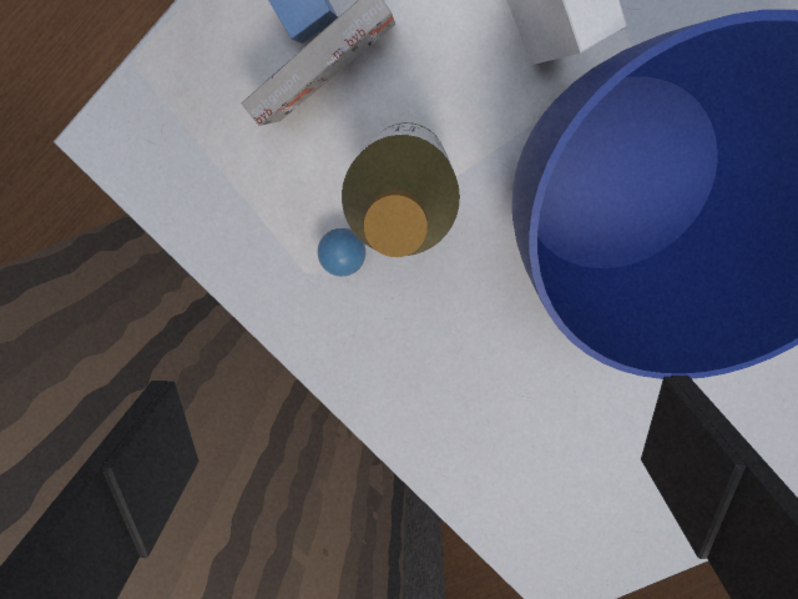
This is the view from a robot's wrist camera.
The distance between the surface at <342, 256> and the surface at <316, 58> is 5.8 in.
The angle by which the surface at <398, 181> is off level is 61°.
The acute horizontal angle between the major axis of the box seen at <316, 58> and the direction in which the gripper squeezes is 34°.
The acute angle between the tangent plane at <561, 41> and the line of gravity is 0°.
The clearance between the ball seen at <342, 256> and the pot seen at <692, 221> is 5.1 in.
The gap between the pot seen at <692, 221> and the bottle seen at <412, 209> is 1.6 in.
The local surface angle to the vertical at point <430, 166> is 29°.
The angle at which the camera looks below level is 66°.
